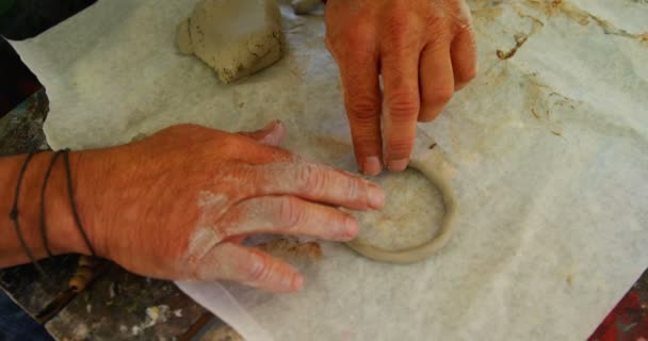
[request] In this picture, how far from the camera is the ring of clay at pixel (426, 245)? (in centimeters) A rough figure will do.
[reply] The ring of clay at pixel (426, 245) sits about 38 centimeters away.
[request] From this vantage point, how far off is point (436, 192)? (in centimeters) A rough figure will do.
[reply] Close to 41 centimeters.
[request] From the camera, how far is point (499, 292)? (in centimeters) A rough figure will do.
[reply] It's 36 centimeters away.
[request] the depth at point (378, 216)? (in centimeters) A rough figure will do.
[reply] Roughly 40 centimeters from the viewpoint.
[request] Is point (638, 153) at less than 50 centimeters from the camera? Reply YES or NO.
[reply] YES.
